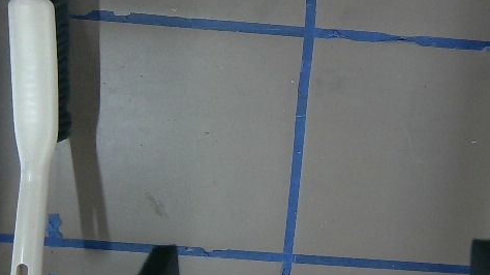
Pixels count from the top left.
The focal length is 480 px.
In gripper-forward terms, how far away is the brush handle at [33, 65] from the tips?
Around 26.1 cm.
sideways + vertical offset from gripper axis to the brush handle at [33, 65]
Left by 23.1 cm, then up by 4.2 cm.
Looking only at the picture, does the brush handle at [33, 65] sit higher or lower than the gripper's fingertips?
Higher.
